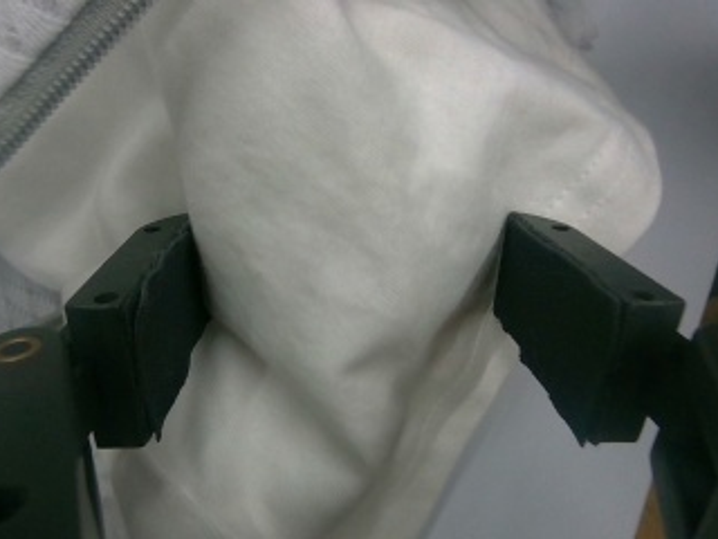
### Tell me the distance from the viewpoint to the white cloth @ (348, 225). Answer in inches. Leave out the unit.
3.1

### Tell me the distance from the viewpoint to the spot at (539, 398). Answer in inches. Leave out the unit.
5.7

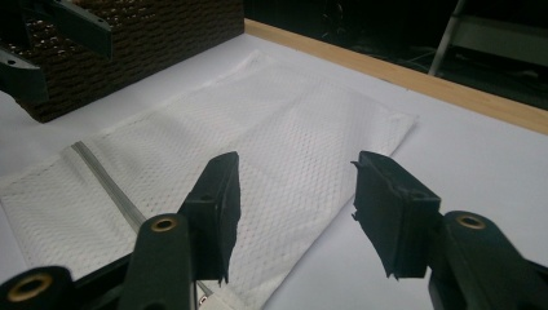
### Tell me the distance from the viewpoint to the spot at (102, 284). Answer in inches. Leave out the unit.
2.4

### Tell me the distance from the viewpoint to the spot at (451, 146). Answer in inches. Leave out the unit.
12.2

